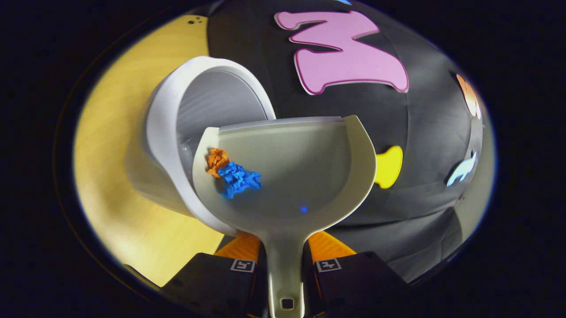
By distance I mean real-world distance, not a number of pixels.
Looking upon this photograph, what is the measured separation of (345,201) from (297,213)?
5.4cm

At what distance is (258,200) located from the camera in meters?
0.159

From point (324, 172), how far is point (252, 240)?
115 millimetres

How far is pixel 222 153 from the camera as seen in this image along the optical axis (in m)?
0.173

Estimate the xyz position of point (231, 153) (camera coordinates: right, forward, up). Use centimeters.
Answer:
(-7.0, 17.8, 1.4)

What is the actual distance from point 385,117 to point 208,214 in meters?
0.470

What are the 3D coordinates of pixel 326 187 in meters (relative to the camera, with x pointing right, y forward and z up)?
(0.049, 0.156, -0.032)

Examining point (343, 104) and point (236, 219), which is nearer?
point (236, 219)

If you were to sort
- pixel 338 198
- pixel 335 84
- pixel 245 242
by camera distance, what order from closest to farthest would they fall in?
pixel 245 242, pixel 338 198, pixel 335 84

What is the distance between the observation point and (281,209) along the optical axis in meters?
0.152

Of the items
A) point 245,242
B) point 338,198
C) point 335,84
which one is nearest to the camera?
point 245,242

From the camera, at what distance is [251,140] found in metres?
0.179

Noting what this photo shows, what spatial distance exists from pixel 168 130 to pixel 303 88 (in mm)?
408

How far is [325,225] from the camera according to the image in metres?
0.108

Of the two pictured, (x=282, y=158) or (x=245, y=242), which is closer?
(x=245, y=242)

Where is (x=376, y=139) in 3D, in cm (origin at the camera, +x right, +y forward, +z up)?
(29.4, 37.2, 8.3)

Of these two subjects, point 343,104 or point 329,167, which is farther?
point 343,104

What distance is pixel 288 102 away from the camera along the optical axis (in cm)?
42.1

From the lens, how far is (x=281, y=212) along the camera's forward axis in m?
0.150

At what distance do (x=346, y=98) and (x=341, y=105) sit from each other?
0.029 meters

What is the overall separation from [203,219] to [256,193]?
3.26 inches

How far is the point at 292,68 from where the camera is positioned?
0.339 m

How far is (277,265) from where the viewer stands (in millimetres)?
74
